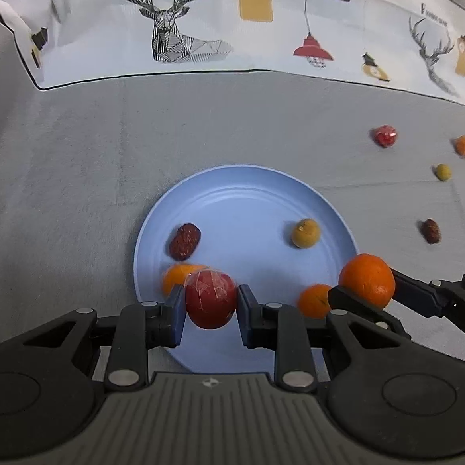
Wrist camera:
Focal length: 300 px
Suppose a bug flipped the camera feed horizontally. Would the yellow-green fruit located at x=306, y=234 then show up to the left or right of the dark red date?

left

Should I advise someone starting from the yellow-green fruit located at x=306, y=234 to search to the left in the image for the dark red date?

yes

